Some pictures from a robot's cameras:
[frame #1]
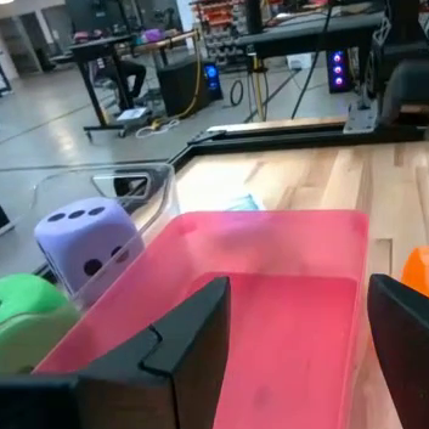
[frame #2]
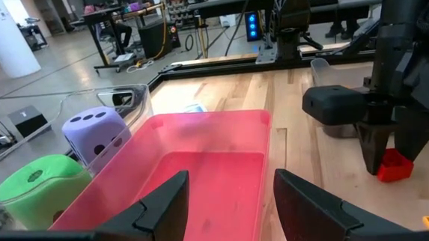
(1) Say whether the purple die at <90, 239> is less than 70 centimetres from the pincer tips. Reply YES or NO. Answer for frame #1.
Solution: YES
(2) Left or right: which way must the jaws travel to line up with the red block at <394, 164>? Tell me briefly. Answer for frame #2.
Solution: Easy: right.
